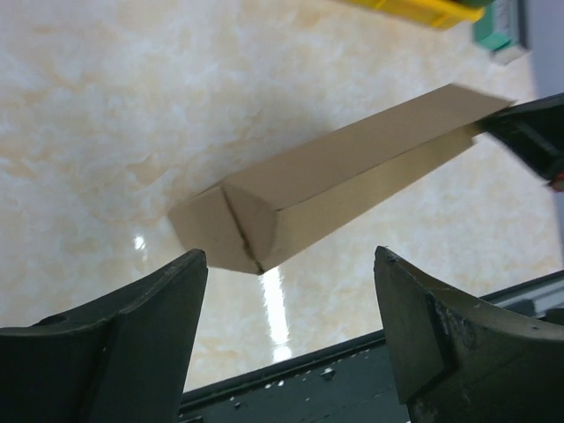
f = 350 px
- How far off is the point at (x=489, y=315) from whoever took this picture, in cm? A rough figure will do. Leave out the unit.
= 8
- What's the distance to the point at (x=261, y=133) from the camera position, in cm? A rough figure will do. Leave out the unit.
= 44
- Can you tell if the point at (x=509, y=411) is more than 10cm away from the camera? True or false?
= false
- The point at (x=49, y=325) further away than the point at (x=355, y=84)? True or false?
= false
